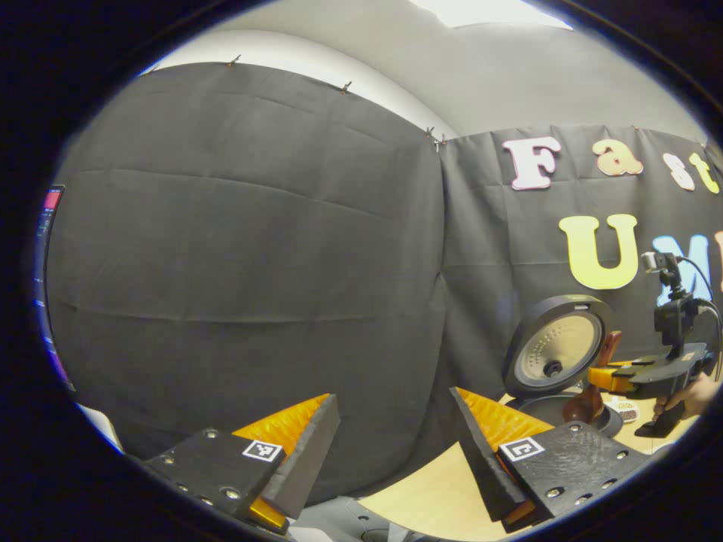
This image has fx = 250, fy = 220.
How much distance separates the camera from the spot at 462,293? about 38.6 inches
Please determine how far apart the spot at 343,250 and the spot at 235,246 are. about 14.0 inches
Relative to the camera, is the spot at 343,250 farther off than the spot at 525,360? yes
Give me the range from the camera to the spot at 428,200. about 43.4 inches
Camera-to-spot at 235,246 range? about 23.4 inches
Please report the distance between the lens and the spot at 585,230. about 24.4 inches
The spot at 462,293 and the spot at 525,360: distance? about 24.2 inches
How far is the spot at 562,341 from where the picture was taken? about 13.6 inches
